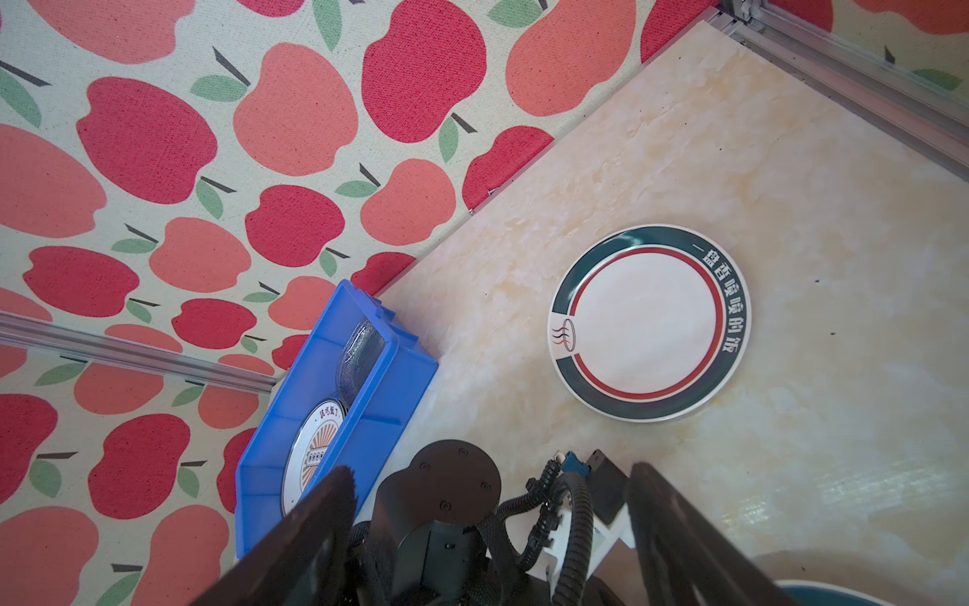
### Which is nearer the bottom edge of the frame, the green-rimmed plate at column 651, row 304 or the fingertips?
the fingertips

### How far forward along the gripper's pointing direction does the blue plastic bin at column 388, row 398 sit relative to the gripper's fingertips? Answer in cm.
28 cm

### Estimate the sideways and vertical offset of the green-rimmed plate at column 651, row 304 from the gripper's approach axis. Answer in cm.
right 16 cm, then down 7 cm

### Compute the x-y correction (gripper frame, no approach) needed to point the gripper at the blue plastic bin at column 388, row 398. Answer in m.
left 0.13 m, then down 0.24 m

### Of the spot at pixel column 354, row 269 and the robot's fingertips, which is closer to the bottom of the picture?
the robot's fingertips

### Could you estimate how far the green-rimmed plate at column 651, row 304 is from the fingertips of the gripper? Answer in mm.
281 mm

